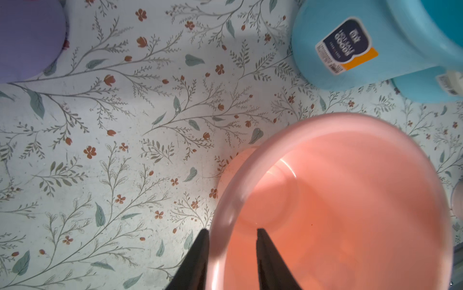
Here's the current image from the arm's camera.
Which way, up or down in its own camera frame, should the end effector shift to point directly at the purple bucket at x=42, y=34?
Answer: In the camera picture, the jaws need to travel toward the purple bucket by going up.
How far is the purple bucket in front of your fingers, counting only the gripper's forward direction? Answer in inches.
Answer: The axial distance from the jaws to the purple bucket is 6.7 in.
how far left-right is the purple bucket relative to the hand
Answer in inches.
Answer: Taken left-right from the claw, the purple bucket is located 9.1 in to the left.
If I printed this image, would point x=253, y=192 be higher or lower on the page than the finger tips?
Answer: In the image, point x=253, y=192 appears higher than the finger tips.
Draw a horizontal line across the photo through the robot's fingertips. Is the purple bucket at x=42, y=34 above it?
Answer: Yes.
